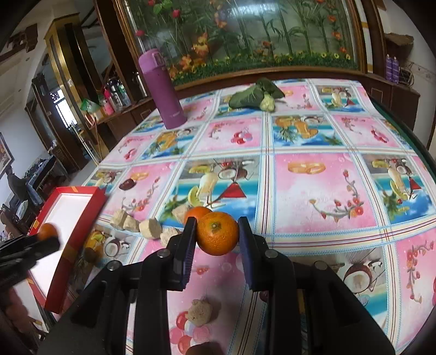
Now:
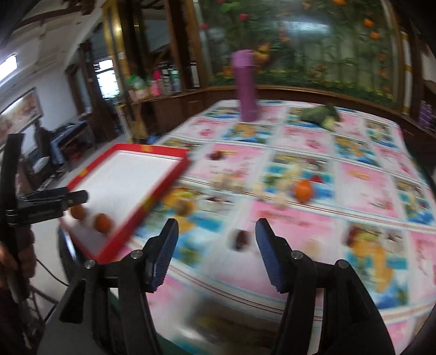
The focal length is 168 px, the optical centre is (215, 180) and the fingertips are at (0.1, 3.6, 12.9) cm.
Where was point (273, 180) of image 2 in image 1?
[174, 206]
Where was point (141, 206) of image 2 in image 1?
[64, 258]
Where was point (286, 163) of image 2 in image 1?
[196, 177]
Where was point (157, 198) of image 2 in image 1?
[77, 246]
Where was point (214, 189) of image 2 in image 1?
[119, 228]
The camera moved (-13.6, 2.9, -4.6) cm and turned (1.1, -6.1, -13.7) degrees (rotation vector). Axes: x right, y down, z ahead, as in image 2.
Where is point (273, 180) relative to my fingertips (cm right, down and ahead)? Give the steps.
Same point in image 1: (174, 206)
Lens distortion: small
With the camera's turn undone = (174, 206) rotated by (-1.1, 6.1, 13.7) degrees = (187, 201)
Shift in x = 187 - 273 = -86 px
Pixels from centre = 187 - 215 = -28 px
Depth = (focal length · move right - pixels from centre · move ahead) / shift = (168 · (-13.6) - (-28) · (-4.6)) / (-86) = (-2284.8 - 128.8) / (-86) = -2413.6 / (-86) = 28.1 cm
Right of the camera ≈ 10.0 cm
Down from the camera ≈ 0.0 cm
Offset = (right, down, depth) - fingertips = (10.0, 0.0, 28.1) - (0.1, 3.6, 12.9) = (9.9, -3.6, 15.2) cm
If I closed now, would that point be between the fingertips? no
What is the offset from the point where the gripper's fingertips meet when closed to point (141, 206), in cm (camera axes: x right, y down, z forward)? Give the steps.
Same point in image 1: (64, 258)
Lens distortion: too large to triangulate
Estimated depth ≈ 23.3 cm
Right of the camera ≈ -11.2 cm
Down from the camera ≈ 3.9 cm
Offset = (right, down, depth) - fingertips = (-11.2, 3.9, 23.3) - (0.1, 3.6, 12.9) = (-11.3, 0.3, 10.4) cm
If I closed now, would that point be between the fingertips? no
